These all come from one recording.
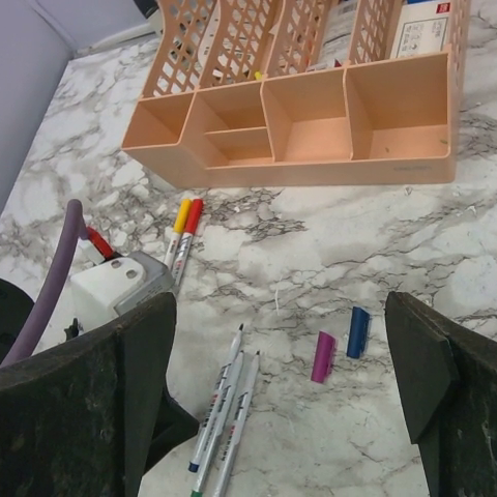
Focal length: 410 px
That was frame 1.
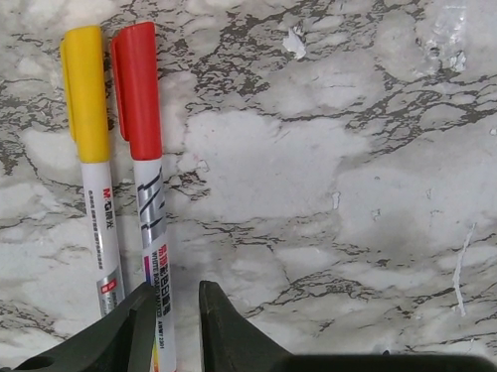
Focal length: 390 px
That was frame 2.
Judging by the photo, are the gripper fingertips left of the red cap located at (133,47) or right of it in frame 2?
Right
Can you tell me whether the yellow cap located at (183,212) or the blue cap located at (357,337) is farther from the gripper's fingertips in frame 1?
The yellow cap
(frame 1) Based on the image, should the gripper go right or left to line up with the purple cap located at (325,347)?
Right
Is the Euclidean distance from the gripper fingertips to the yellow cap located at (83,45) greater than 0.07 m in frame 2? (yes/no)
Yes
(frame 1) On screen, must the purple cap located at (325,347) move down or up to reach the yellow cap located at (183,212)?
Up
